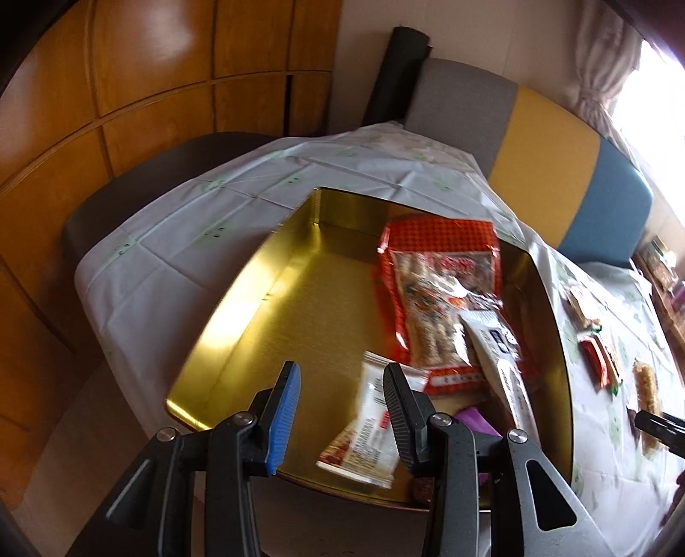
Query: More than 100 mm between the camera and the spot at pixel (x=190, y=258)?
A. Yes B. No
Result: A
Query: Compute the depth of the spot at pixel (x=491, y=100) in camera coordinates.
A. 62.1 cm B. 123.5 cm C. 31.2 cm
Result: A
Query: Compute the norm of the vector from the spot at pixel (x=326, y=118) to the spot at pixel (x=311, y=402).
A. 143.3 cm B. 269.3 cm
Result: A
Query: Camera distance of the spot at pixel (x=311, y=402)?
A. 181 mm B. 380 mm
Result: A
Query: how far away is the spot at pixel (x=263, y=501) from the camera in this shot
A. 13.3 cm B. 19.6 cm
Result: A
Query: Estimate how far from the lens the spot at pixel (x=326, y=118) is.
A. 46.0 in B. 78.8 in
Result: A
